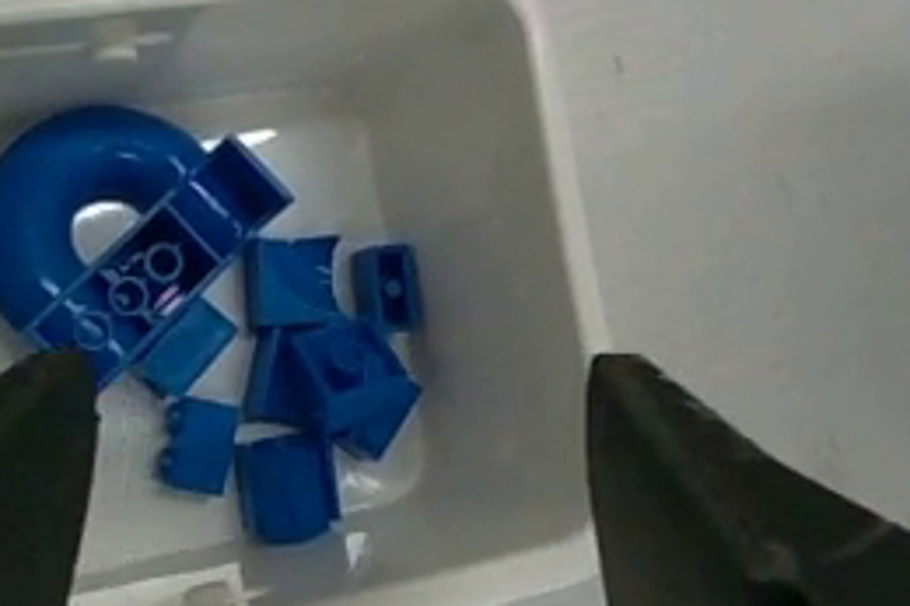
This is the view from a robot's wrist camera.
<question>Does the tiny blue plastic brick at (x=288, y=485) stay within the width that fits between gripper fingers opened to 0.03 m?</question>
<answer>Yep.</answer>
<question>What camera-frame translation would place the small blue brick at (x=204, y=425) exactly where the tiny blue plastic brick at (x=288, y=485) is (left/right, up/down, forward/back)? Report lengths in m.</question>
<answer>Right by 0.014 m, down by 0.011 m and forward by 0.002 m.</answer>
